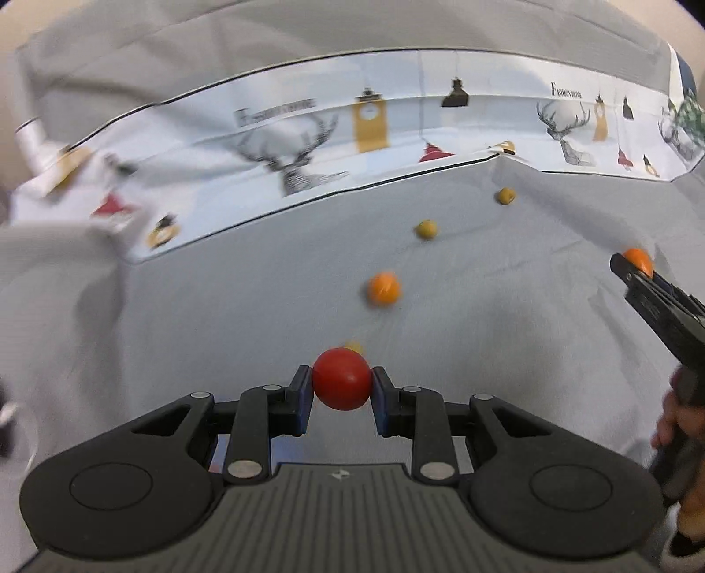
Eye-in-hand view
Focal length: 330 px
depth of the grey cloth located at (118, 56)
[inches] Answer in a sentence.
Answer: The grey cloth located at (118, 56) sits 12.4 inches from the camera.
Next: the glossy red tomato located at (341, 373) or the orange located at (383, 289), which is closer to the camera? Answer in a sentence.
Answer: Weighing the glossy red tomato located at (341, 373) against the orange located at (383, 289) for camera distance, the nearer is the glossy red tomato.
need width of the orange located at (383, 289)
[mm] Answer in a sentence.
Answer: The real-world width of the orange located at (383, 289) is close to 39 millimeters.
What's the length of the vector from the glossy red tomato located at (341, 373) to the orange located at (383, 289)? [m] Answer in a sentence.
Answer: The glossy red tomato located at (341, 373) and the orange located at (383, 289) sit about 0.259 meters from each other.
